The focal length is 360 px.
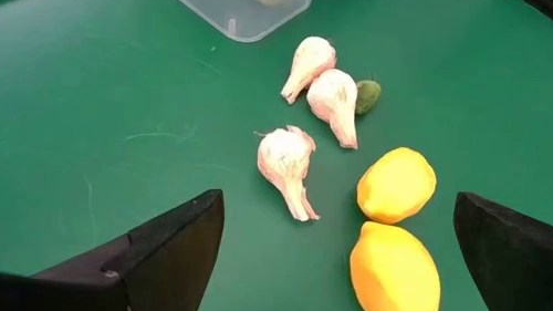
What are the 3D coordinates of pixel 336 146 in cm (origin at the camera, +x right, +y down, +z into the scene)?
(5.2, -0.8, 30.7)

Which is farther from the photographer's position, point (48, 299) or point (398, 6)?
point (398, 6)

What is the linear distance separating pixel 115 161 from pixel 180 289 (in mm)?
201

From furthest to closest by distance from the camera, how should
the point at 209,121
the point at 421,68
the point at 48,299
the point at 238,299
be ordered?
the point at 421,68 > the point at 209,121 > the point at 238,299 > the point at 48,299

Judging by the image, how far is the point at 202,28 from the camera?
34.5 cm

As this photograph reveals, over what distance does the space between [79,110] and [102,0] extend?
12.6 cm

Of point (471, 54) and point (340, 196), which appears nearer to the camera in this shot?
point (340, 196)

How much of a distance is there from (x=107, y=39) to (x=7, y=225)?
0.17 meters

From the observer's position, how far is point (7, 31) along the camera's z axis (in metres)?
0.30

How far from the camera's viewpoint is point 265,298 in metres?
0.23

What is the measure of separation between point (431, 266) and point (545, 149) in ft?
0.78

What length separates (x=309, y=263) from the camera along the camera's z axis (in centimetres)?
25.2

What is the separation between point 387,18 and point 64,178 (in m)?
0.37

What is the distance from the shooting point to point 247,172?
0.28 meters

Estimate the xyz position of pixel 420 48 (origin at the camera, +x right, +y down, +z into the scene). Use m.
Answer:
(0.167, -0.124, 0.402)

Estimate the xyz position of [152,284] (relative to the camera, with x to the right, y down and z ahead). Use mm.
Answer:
(-25, 26, 74)

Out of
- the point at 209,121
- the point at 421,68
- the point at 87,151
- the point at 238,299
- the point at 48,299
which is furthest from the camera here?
the point at 421,68

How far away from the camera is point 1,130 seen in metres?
0.26

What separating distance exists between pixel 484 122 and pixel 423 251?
8.03 inches

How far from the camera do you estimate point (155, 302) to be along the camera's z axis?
0.246 feet

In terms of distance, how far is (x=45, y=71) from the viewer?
28.7 cm

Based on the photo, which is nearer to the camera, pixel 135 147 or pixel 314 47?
pixel 135 147

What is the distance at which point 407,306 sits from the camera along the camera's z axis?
211mm
